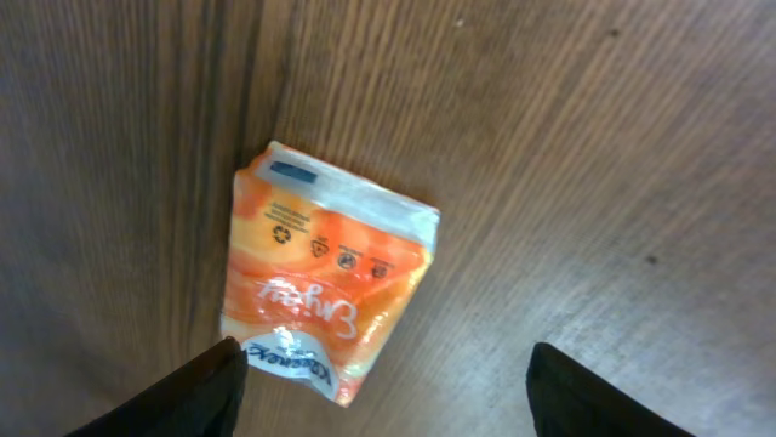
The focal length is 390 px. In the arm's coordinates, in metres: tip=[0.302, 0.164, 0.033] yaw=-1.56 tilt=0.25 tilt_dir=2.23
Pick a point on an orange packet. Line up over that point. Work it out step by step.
Orange packet: pixel (332, 238)
Where the gripper would land: (397, 308)
Error right in the picture ~ -0.018 m
Error up in the picture ~ 0.018 m
Picture right, in the arm's axes = (cos(yaw), sin(yaw)) = (cos(-1.56), sin(-1.56)) = (0.011, -1.000)
Picture up, in the arm's axes = (-sin(yaw), cos(yaw)) = (1.000, 0.011)
Move = error right * picture right + error up * picture up = -0.018 * (0.011, -1.000) + 0.018 * (1.000, 0.011) = (0.018, 0.018) m
Goal = tip + move = (0.302, 0.164) + (0.018, 0.018) = (0.320, 0.182) m
Length of the move = sqrt(0.018**2 + 0.018**2) = 0.025 m
Lined up before the move (within 0.02 m)? 0.025 >= 0.02, so no
